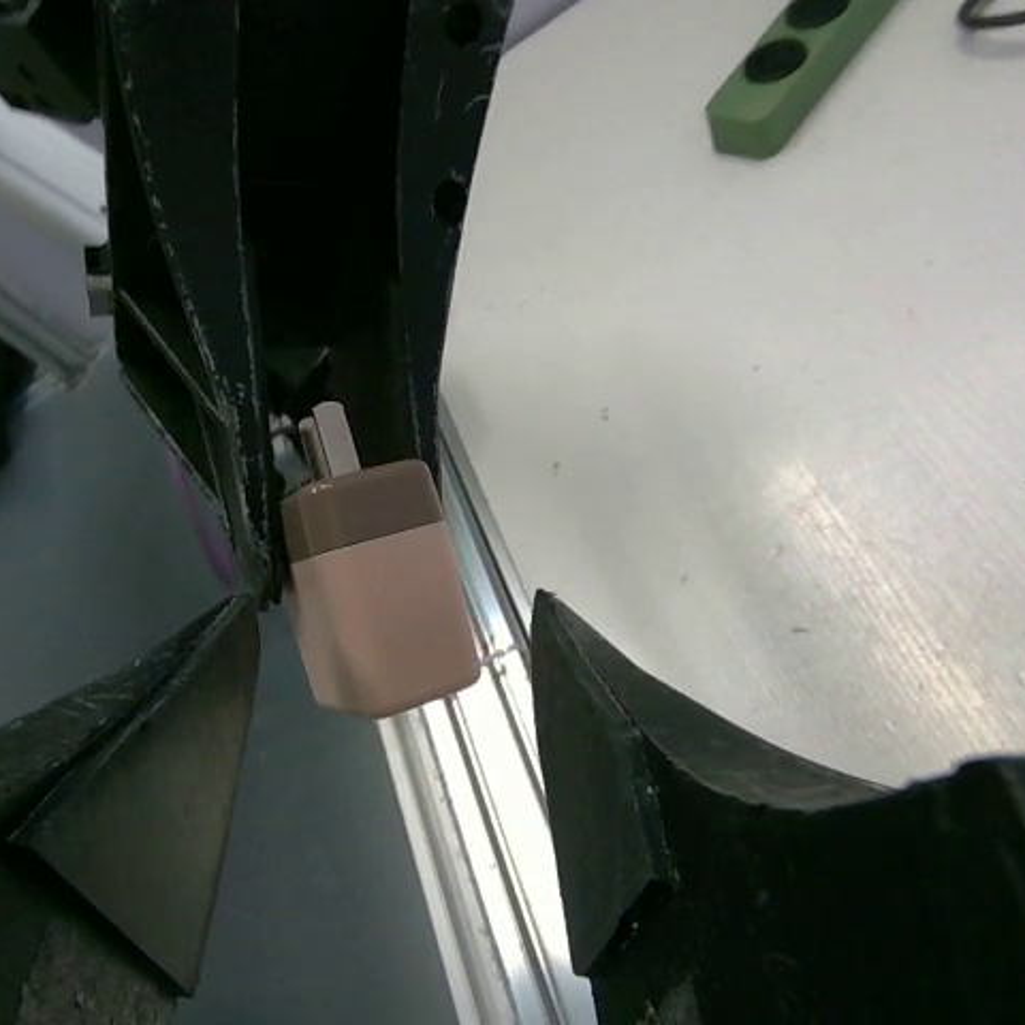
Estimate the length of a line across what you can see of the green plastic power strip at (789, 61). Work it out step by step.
Physical size: about 5.0 cm
Endpoints: (761, 39), (825, 89)
Apparent size = sqrt((825 - 761)^2 + (89 - 39)^2) = 81 px
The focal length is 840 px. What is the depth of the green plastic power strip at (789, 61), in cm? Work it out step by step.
Depth = focal length * physical size / apparent size = 840 * 5.0 / 81 = 51.9 cm
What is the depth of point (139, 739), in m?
0.088
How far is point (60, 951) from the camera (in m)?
0.071
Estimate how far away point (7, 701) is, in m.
0.619
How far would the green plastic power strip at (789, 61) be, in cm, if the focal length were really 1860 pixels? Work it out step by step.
Depth = focal length * physical size / apparent size = 1860 * 5.0 / 81 = 114.8 cm
